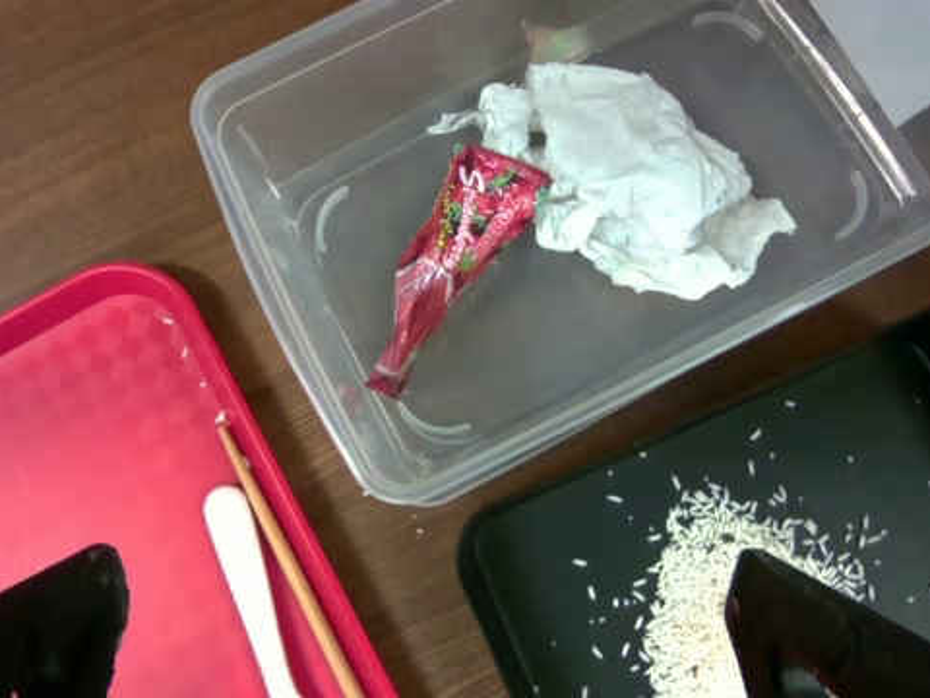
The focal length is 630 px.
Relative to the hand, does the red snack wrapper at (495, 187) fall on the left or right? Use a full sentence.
To bring the tool in line with the red snack wrapper, nudge it right.
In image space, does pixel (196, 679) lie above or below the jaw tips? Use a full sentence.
In the image, pixel (196, 679) is below the jaw tips.
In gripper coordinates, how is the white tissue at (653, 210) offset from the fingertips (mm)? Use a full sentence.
In gripper coordinates, the offset from the fingertips to the white tissue at (653, 210) is 98 millimeters right, 12 millimeters up and 203 millimeters forward.
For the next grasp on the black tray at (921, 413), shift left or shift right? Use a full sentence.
Measured against the claw, the black tray lies right.
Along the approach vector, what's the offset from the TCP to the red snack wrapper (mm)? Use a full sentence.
The axial distance from the jaws to the red snack wrapper is 250 millimeters.
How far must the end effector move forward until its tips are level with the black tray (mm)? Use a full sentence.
In the pointing direction, the distance still to close between the jaws and the black tray is 200 millimeters.
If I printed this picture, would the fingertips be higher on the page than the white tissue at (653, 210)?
No.
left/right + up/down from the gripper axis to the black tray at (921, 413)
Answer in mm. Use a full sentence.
The in-plane displacement from the gripper axis to the black tray at (921, 413) amounts to 246 millimeters right and 88 millimeters down.
